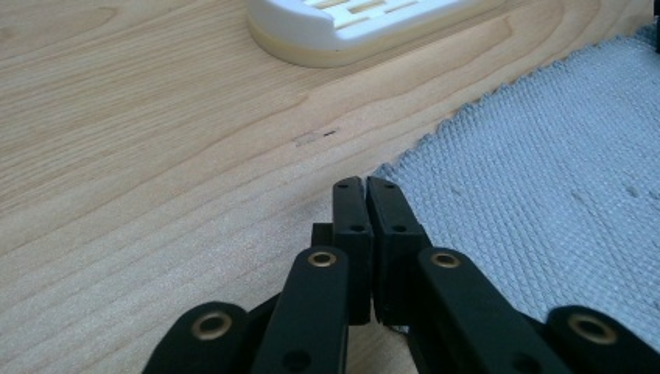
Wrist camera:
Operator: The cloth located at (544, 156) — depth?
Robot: 14.0 centimetres.
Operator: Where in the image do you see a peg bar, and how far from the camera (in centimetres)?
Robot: No peg bar visible.
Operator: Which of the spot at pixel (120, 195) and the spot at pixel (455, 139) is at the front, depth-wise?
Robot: The spot at pixel (120, 195).
